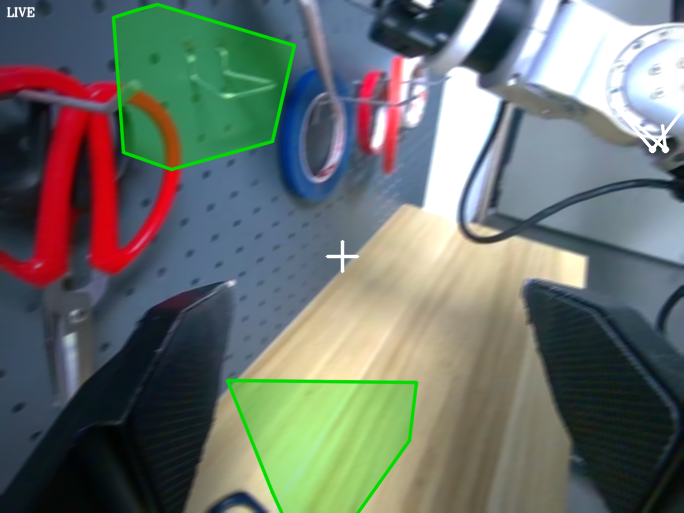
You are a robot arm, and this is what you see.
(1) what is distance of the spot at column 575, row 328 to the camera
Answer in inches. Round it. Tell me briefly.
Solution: Somewhere near 3 inches.
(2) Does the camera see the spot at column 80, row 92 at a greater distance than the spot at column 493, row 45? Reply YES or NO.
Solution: NO
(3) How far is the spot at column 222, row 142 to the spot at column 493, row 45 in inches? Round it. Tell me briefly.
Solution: roughly 7 inches
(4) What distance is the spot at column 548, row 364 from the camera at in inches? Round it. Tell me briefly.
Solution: It's 4 inches away.
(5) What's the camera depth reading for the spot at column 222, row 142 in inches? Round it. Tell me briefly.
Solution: Roughly 10 inches from the viewpoint.
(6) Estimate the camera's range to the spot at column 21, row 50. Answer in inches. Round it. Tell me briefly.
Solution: About 6 inches from the camera.
